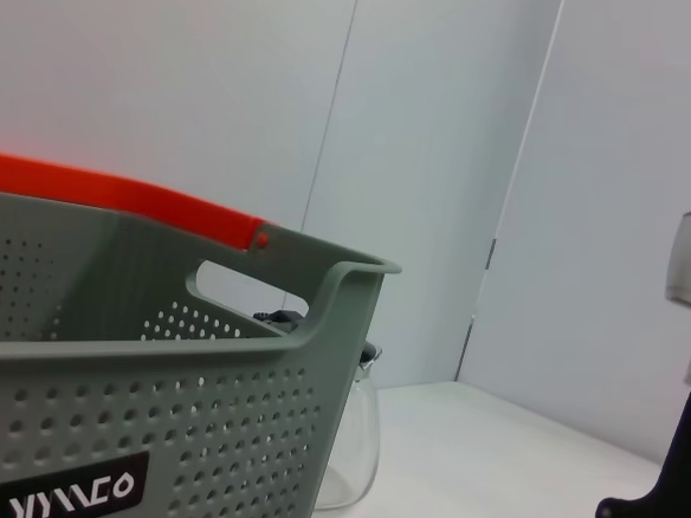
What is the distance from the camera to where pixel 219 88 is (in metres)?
0.571

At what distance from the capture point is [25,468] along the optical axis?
0.749 ft

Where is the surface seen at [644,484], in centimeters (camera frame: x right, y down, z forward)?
(31.6, 24.0, 77.4)

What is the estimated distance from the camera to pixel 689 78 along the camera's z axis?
0.865m

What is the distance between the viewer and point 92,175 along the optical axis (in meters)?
0.493

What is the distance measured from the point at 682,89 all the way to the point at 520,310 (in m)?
0.330

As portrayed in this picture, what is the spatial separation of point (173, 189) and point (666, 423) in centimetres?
64.9

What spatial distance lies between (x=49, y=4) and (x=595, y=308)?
71.4 cm

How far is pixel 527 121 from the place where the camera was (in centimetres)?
96.5

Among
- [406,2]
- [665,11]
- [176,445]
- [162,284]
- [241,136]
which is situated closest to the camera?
[176,445]

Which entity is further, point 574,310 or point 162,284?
point 574,310

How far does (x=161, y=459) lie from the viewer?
0.272 m

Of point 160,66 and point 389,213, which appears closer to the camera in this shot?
point 160,66

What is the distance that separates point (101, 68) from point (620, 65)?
0.663m

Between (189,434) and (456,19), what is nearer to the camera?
(189,434)

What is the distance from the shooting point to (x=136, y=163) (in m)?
0.531

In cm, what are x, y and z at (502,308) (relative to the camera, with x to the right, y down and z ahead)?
(21.2, 6.7, 98.2)

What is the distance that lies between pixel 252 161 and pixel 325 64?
0.384ft

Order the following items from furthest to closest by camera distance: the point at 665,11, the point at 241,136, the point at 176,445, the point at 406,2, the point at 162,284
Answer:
1. the point at 665,11
2. the point at 406,2
3. the point at 241,136
4. the point at 162,284
5. the point at 176,445

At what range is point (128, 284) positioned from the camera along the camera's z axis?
0.506 metres

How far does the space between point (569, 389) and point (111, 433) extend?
2.560ft

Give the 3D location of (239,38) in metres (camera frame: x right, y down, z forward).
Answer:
(-0.084, -0.175, 0.574)

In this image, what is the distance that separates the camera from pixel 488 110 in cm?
88.5
